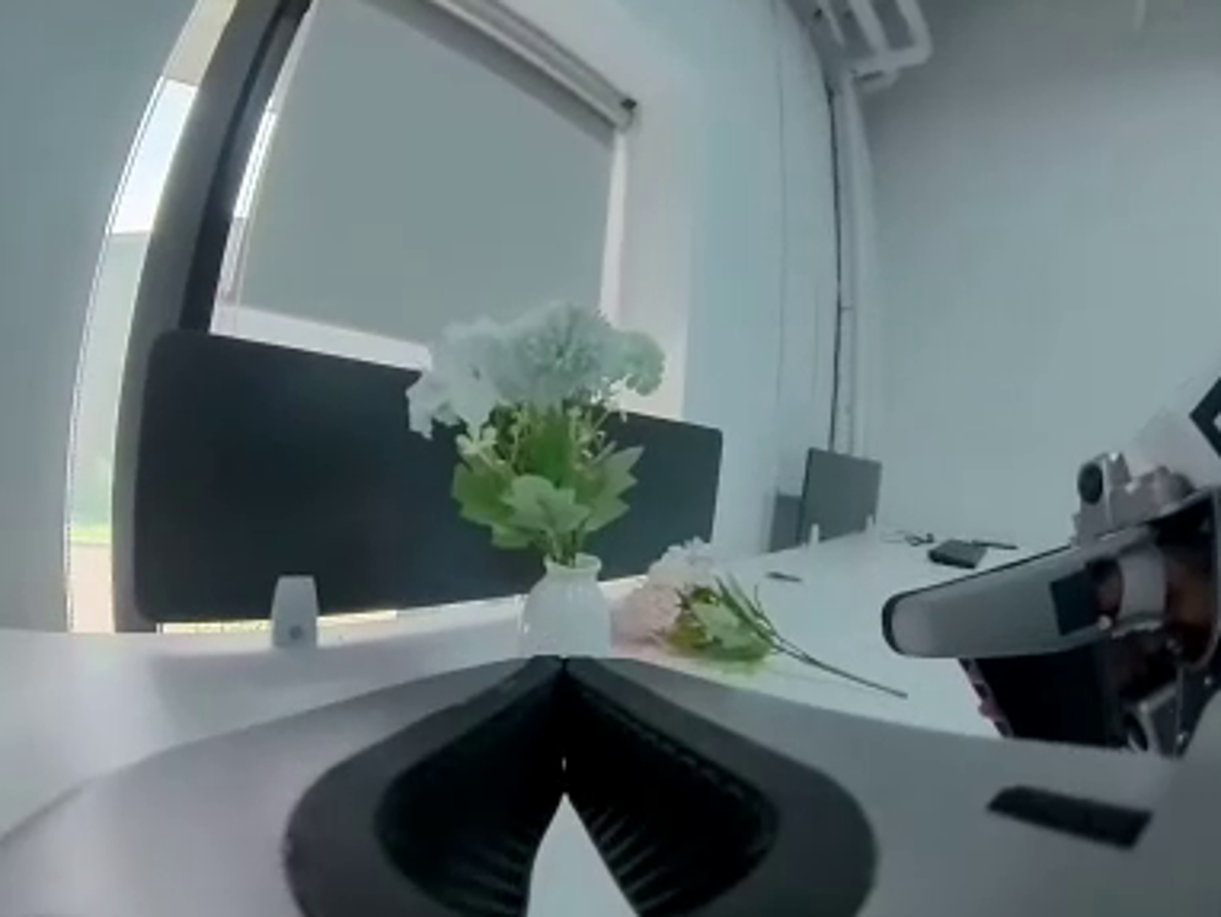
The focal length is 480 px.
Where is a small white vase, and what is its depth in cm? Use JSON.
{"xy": [564, 611], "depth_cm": 28.9}
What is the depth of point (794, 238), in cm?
127.6
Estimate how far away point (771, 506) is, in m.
1.205
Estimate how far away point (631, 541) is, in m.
0.662
